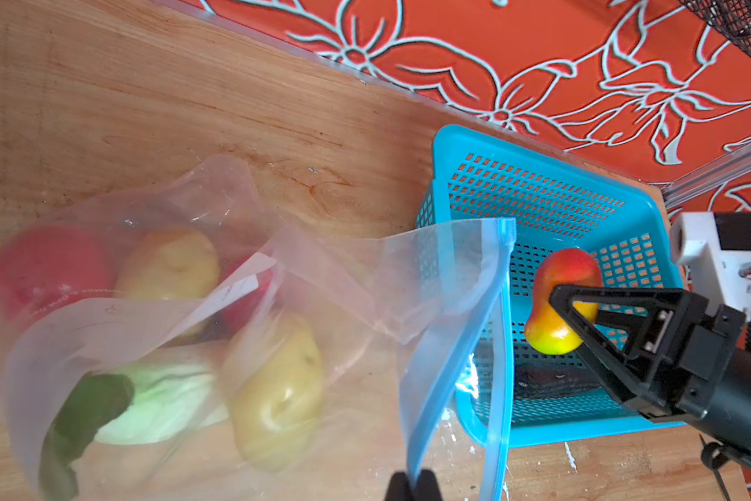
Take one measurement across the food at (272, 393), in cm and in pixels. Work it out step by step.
Actual span ≈ 5.4 cm
Edges: (230, 399), (323, 386)
Apparent span = √((323 - 230)² + (399 - 386)²) = 94 px
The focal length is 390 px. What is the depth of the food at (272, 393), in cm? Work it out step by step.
Distance = focal length · actual span / apparent span = 390 · 5.4 / 94 = 22.4 cm
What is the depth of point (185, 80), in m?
0.363
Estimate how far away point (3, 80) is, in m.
0.293
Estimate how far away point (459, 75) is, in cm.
51.5
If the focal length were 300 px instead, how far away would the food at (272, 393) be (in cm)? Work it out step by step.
Distance = focal length · actual span / apparent span = 300 · 5.4 / 94 = 17.2 cm
